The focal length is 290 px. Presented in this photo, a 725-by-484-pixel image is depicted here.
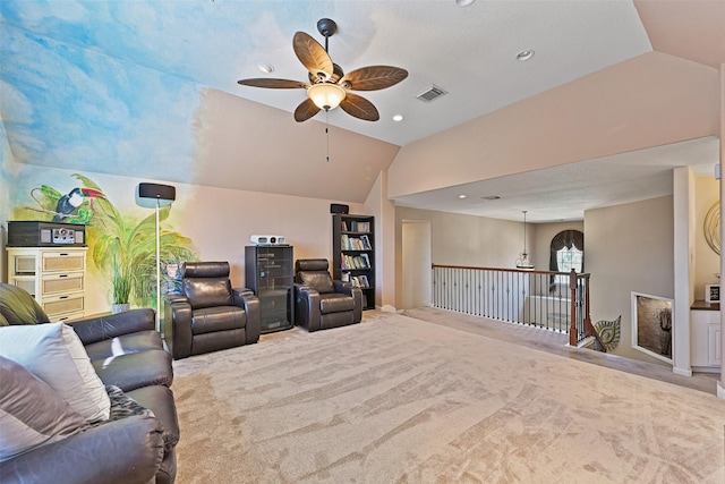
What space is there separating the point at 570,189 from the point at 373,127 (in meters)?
3.36

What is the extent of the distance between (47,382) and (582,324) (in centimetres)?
575

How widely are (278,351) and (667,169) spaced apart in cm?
514

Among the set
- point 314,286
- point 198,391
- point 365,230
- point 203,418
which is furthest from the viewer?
point 365,230

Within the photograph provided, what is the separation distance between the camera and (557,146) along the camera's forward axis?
3426 mm

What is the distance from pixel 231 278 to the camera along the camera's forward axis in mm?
4832

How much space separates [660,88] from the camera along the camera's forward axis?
8.98ft

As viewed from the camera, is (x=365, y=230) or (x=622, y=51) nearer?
(x=622, y=51)

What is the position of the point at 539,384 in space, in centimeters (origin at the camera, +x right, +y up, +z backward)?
(160, -129, -264)

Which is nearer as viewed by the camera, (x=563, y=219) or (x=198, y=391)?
(x=198, y=391)

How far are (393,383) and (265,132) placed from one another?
11.9 feet

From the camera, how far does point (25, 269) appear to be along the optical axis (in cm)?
301

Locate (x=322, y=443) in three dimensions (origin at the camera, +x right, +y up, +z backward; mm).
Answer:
(-255, -1279, -1854)

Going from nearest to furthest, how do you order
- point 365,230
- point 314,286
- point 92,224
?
point 92,224 < point 314,286 < point 365,230

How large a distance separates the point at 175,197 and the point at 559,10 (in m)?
4.67

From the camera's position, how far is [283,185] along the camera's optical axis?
5125 mm

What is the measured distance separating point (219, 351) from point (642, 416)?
13.1ft

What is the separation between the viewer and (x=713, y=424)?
206 centimetres

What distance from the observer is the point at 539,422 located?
208 cm

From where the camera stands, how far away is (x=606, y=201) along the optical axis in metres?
5.82

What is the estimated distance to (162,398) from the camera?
1541mm

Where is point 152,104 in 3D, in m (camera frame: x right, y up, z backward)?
(-2.40, 1.56, -3.34)

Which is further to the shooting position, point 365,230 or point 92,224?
point 365,230
